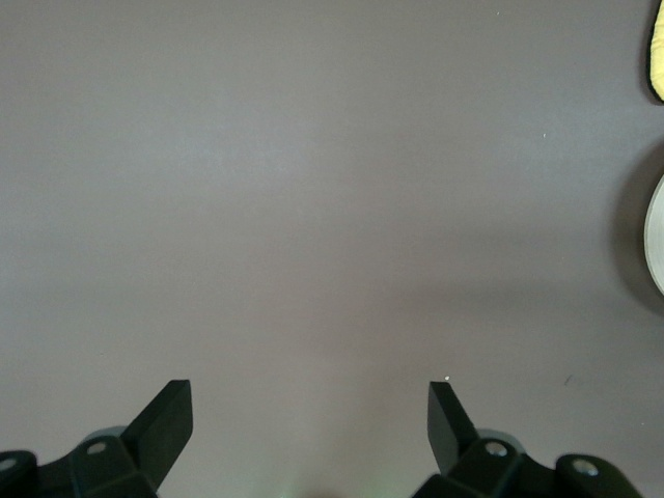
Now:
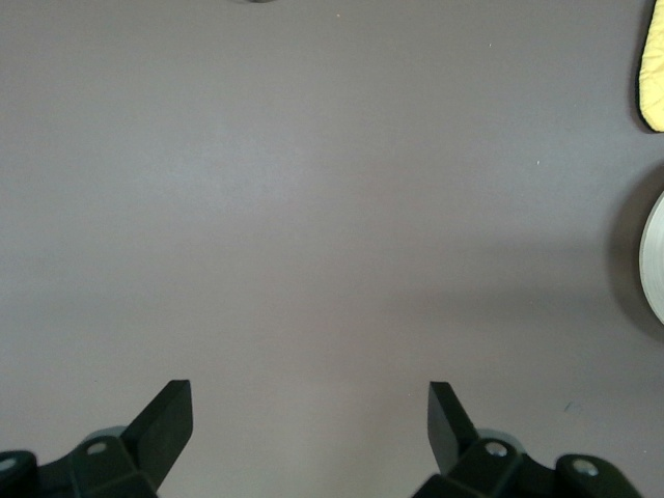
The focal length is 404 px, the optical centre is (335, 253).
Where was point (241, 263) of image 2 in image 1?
[244, 236]
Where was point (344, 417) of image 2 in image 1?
[347, 390]
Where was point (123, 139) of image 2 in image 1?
[125, 111]
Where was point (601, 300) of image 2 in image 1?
[604, 274]
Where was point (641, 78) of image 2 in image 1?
[653, 47]
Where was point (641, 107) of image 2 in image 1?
[652, 77]
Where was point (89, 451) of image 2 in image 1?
on the gripper
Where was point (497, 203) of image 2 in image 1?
[502, 177]
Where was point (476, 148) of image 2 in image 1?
[482, 121]
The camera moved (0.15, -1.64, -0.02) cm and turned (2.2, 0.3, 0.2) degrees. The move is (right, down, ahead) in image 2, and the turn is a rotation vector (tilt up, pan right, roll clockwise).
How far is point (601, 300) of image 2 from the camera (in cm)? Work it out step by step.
Match in image 1: (604, 274)
Lens distortion: small
Corrected for the turn = (604, 274) rotated by (-2.2, -0.3, -0.2) degrees = (602, 289)
Shift in y = 289 − 300 = -11 px
Pixels from centre = 289 − 253 = 36 px
Depth = (focal length × move down − pixels from centre × move ahead) ÷ shift = (404 × (-1.64) − 36 × (-0.02)) ÷ (-11) = (-662.56 − (-0.72)) ÷ (-11) = -661.84 ÷ (-11) = 60.2 cm
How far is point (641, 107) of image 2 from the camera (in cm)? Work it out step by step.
Match in image 1: (652, 77)
Lens distortion: small
Corrected for the turn = (652, 77) rotated by (-2.2, -0.3, -0.2) degrees = (643, 95)
Shift in y = 95 − 107 = -12 px
Pixels from centre = 95 − 253 = -158 px
Depth = (focal length × move down − pixels from centre × move ahead) ÷ shift = (404 × (-1.64) − (-158) × (-0.02)) ÷ (-12) = (-662.56 − 3.16) ÷ (-12) = -665.72 ÷ (-12) = 55.5 cm
